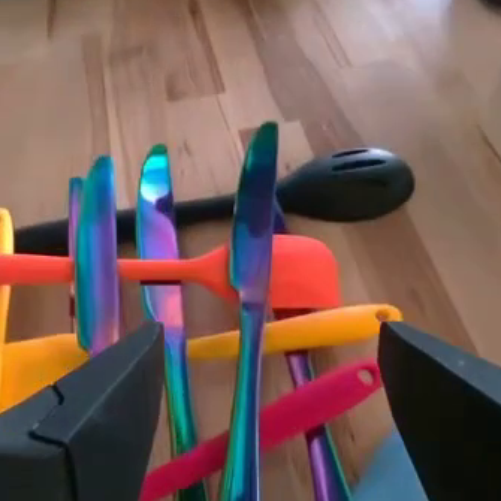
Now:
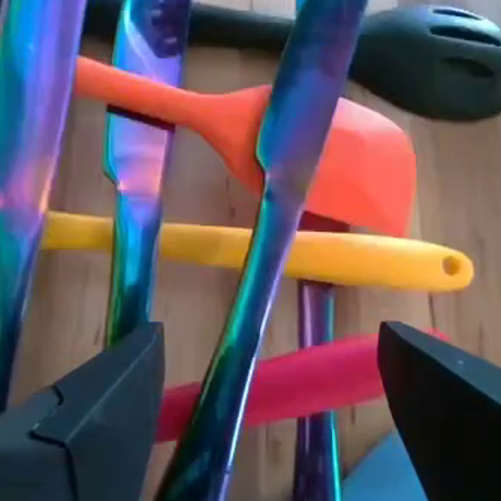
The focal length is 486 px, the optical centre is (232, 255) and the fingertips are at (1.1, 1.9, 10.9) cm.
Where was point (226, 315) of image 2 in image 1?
[235, 384]
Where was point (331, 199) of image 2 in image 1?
[285, 296]
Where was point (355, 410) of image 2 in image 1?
[351, 428]
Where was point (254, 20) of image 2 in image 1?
[218, 200]
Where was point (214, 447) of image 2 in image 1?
[244, 473]
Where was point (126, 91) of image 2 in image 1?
[148, 271]
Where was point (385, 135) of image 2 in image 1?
[310, 248]
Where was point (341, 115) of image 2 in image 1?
[277, 245]
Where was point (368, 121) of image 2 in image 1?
[296, 243]
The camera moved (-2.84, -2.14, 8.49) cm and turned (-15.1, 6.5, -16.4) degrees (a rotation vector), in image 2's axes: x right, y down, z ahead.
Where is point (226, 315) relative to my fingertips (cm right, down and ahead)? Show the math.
Same point in image 1: (235, 384)
Lens distortion: small
Without the rotation = (235, 384) rotated by (15.1, -6.5, 16.4) degrees = (163, 243)
Disparity in y = 243 - 315 = -72 px
Pixels from centre = 243 - 255 = -12 px
Depth = (focal length × move down - pixels from centre × move ahead) / disparity = (486 × (-2.14) - (-12) × 8.49) / (-72) = (-1040.04 - (-101.88)) / (-72) = -938.16 / (-72) = 13.0 cm
Right of the camera = (x - centre x) × depth / focal length = (226 - 232) × 13.0 / 486 = -0.2 cm
Down from the camera = (y - centre y) × depth / focal length = (315 - 255) × 13.0 / 486 = 1.6 cm
From the fingertips = (right, down, depth) - fingertips = (-0.2, 1.6, 13.0) - (1.1, 1.9, 10.9) = (-1.3, -0.3, 2.1) cm
Between the fingers? no
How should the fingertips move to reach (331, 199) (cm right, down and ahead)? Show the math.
Same point in image 1: (285, 296)
Lens distortion: small
Without the rotation = (285, 296) rotated by (15.1, -6.5, 16.4) degrees = (235, 174)
Disparity in x = 235 - 331 = -96 px
Pixels from centre = 235 - 232 = 3 px
Depth = (focal length × move right - pixels from centre × move ahead) / disparity = (486 × (-2.84) - 3 × 8.49) / (-96) = (-1380.24 - 25.47) / (-96) = -1405.71 / (-96) = 14.6 cm
Right of the camera = (x - centre x) × depth / focal length = (331 - 232) × 14.6 / 486 = 3.0 cm
Down from the camera = (y - centre y) × depth / focal length = (199 - 255) × 14.6 / 486 = -1.7 cm
From the fingertips = (right, down, depth) - fingertips = (3.0, -1.7, 14.6) - (1.1, 1.9, 10.9) = (1.9, -3.6, 3.7) cm
Between the fingers? no
